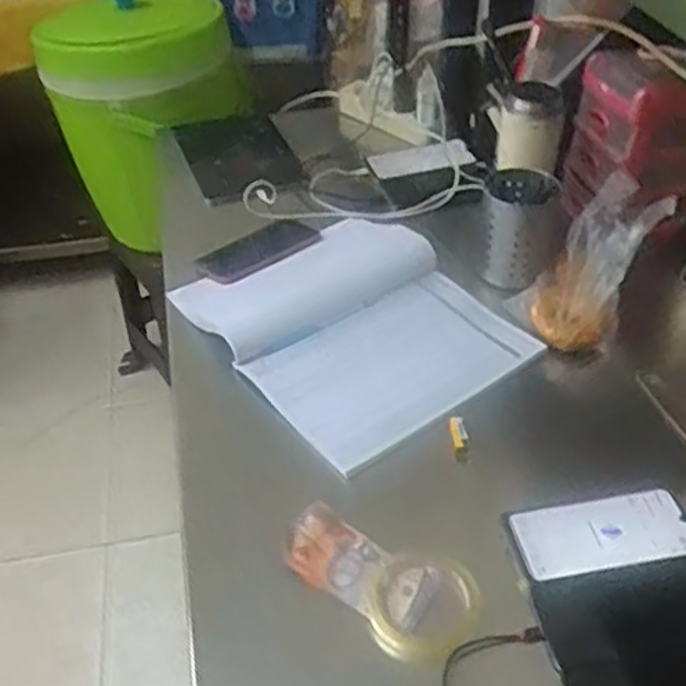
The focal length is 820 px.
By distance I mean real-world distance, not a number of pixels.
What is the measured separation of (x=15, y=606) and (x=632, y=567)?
1224 mm

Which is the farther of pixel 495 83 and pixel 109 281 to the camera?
pixel 109 281

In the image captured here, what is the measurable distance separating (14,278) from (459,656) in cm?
163.5

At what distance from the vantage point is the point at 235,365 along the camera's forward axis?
36.17 inches

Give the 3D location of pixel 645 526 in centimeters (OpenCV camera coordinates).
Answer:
(28.1, 17.0, 76.2)

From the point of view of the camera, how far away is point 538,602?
70.8cm

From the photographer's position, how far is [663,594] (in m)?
0.713

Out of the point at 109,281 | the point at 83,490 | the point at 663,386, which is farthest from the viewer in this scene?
the point at 109,281

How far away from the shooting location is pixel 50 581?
62.32 inches

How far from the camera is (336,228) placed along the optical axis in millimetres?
1103

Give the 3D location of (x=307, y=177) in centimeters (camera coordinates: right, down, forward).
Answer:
(-5.2, -24.3, 120.5)

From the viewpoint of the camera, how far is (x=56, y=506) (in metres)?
1.699

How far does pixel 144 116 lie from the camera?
4.547ft

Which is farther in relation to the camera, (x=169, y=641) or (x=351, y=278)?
(x=169, y=641)

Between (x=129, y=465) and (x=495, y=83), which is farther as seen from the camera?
(x=129, y=465)

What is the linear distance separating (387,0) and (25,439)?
1.251m

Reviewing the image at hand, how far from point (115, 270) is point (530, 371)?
130.0 cm

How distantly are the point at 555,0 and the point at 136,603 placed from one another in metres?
1.263

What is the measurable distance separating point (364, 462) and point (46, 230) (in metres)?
1.389

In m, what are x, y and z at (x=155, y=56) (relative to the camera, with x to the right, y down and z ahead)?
(-0.307, -0.470, 1.341)

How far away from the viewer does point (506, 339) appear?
3.114 feet

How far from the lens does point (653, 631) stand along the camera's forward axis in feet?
2.288

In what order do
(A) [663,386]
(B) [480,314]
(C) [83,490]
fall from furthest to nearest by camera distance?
(C) [83,490]
(B) [480,314]
(A) [663,386]
